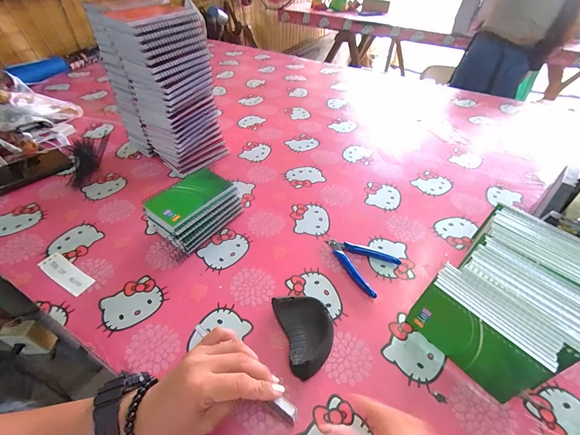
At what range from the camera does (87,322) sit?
39.1cm

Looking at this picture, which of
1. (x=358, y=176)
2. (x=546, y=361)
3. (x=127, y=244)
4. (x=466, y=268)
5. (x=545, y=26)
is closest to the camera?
(x=546, y=361)

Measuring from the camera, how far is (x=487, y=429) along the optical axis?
30.9 cm

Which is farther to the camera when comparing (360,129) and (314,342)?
(360,129)

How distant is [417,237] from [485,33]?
4.775ft

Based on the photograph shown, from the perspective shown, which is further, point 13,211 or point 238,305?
point 13,211

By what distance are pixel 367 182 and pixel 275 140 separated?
0.888 ft

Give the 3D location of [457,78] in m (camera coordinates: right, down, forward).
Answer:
(0.877, -0.729, 1.476)

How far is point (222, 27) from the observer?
166.1 centimetres

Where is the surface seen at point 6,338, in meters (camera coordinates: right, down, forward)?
(-0.765, 0.327, 0.757)

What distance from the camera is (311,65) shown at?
1187 millimetres

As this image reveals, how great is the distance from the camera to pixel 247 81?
1.051 m

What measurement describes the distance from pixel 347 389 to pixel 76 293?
0.407 m

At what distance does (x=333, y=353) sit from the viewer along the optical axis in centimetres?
36.3

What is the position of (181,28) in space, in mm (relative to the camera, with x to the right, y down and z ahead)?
(-186, -325, 484)

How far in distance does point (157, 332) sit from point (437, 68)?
266.8 cm

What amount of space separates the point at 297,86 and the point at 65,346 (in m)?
1.207

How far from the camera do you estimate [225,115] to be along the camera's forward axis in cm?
84.1

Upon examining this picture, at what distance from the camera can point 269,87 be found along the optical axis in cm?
101.2

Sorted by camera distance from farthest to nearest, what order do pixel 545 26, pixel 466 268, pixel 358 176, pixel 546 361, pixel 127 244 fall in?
pixel 545 26, pixel 358 176, pixel 127 244, pixel 466 268, pixel 546 361

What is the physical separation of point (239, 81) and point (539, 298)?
1038 millimetres

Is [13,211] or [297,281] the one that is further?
[13,211]

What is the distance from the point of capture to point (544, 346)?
297 millimetres
